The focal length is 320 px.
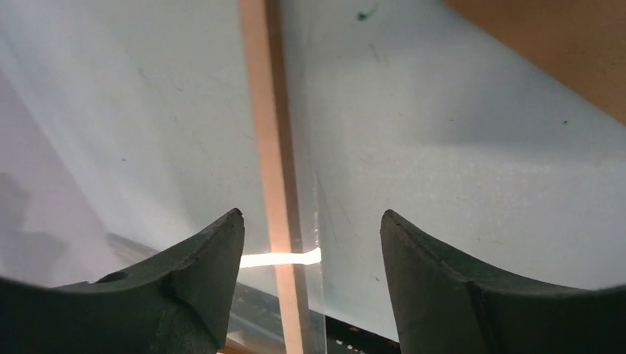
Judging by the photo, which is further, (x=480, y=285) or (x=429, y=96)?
(x=429, y=96)

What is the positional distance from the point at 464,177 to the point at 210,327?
13.5 cm

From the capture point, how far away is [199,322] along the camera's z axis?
0.089 m

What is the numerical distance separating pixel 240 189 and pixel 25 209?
657 millimetres

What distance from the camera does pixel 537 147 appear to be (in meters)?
0.136

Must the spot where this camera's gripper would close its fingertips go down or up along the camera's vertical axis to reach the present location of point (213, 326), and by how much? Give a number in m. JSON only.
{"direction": "down", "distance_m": 0.031}

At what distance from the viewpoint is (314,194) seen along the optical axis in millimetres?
238

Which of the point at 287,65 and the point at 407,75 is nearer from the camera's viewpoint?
the point at 407,75

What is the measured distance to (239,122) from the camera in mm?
247

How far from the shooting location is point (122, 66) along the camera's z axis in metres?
0.311

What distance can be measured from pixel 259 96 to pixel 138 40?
17.9cm

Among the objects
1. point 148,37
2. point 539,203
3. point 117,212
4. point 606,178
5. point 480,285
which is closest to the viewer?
point 480,285

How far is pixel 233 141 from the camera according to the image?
0.868 feet

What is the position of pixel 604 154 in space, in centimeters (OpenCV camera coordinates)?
(11.4, -0.9, 12.4)

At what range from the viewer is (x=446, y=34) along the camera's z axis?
135 millimetres

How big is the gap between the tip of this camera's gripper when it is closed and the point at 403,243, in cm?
5.1

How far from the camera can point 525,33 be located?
0.118m

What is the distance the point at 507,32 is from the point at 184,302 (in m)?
0.144

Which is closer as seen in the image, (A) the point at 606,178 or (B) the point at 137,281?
(B) the point at 137,281

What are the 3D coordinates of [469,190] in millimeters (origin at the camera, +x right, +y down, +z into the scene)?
(80, 7, 164)

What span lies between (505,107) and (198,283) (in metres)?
0.137

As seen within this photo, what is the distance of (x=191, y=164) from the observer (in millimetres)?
327

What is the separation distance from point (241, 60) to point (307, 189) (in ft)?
0.332

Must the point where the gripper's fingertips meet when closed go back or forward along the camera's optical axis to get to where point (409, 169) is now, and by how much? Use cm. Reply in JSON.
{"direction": "forward", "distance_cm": 3.0}

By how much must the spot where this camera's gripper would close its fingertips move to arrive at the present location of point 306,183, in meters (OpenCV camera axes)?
(-0.005, -0.012, 0.087)

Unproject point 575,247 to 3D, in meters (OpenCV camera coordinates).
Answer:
(0.121, 0.033, 0.147)

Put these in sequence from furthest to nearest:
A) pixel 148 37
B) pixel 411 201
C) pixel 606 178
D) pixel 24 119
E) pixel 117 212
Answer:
1. pixel 24 119
2. pixel 117 212
3. pixel 148 37
4. pixel 411 201
5. pixel 606 178
